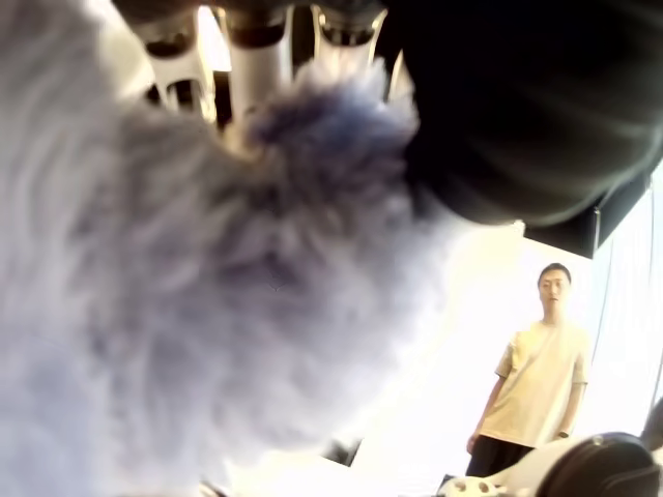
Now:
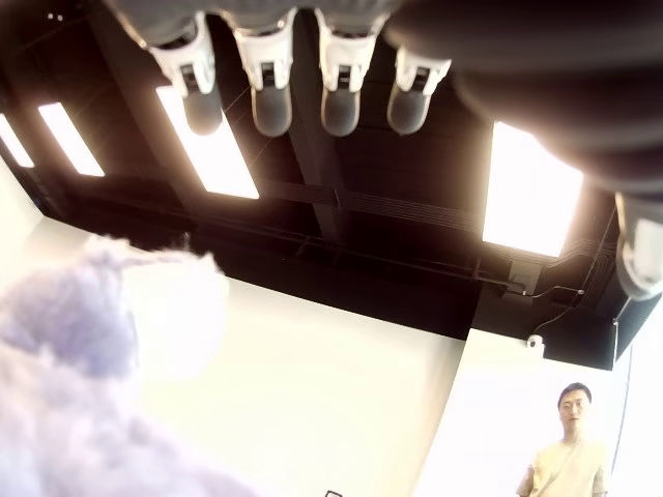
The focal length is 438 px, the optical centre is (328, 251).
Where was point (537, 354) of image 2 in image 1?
[517, 233]
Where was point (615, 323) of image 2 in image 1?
[597, 212]
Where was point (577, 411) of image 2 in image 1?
[557, 291]
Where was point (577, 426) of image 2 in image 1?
[557, 306]
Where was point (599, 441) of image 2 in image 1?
[579, 326]
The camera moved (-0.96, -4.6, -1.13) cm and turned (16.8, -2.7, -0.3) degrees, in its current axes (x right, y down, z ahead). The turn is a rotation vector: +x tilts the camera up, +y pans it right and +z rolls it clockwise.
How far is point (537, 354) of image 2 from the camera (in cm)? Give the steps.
Same point in image 1: (517, 233)
Lens distortion: too large to triangulate
Depth by eye ~ 339.9 cm
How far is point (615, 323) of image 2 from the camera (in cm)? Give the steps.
Same point in image 1: (597, 212)
Lens distortion: too large to triangulate
Depth by eye ~ 365.9 cm
